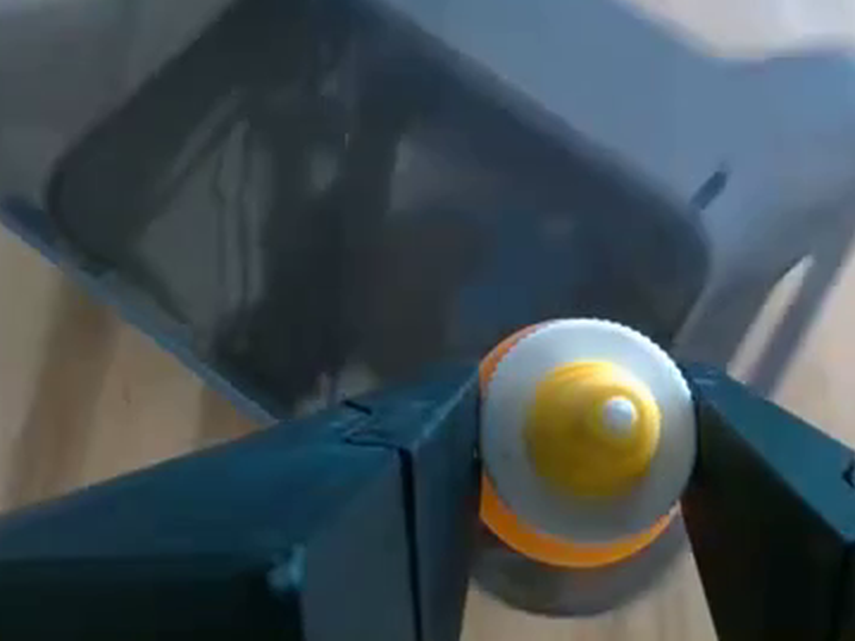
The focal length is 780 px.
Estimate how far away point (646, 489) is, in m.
0.09
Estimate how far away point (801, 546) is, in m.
0.07
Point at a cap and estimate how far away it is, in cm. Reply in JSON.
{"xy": [556, 527], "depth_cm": 8.6}
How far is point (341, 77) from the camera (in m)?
0.25
